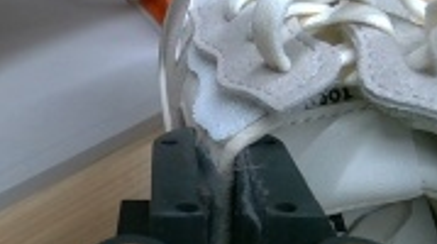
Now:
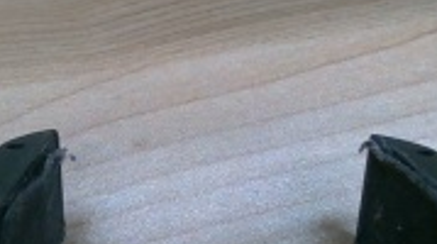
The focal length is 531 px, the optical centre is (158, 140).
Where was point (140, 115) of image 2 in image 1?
out of view
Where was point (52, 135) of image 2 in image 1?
on the gripper
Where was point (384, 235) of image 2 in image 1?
on the gripper
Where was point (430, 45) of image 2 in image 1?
out of view
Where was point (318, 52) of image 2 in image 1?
out of view
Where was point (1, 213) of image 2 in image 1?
on the gripper
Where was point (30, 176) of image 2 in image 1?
on the gripper
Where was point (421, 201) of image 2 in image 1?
on the gripper
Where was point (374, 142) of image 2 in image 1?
on the gripper
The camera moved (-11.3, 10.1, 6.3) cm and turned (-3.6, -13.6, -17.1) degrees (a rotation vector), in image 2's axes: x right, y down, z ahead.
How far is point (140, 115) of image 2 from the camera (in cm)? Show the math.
Match in image 1: out of view, so can't triangulate
Estimated depth ≈ 12.1 cm
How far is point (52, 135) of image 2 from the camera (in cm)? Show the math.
Match in image 1: it moves with the camera, so can't triangulate
Estimated depth ≈ 9.1 cm
